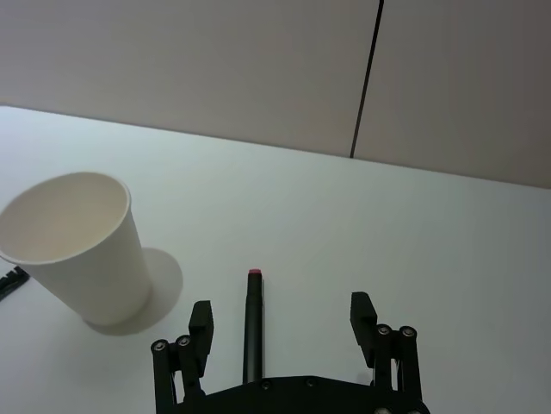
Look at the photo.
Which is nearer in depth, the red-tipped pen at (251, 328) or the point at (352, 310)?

The point at (352, 310).

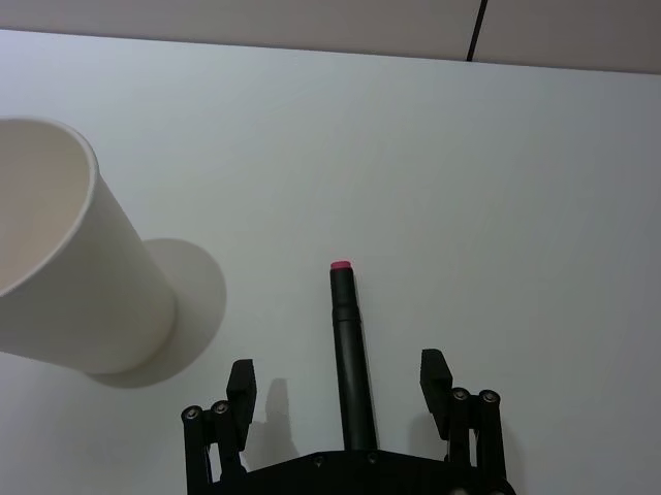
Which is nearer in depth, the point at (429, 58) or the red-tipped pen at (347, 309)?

The red-tipped pen at (347, 309).

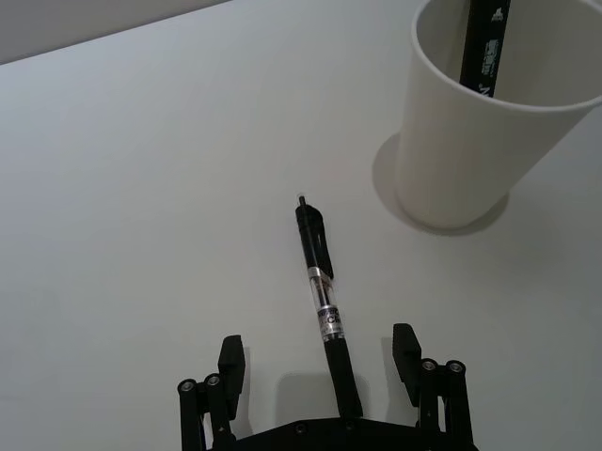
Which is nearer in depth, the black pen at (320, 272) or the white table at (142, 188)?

The black pen.

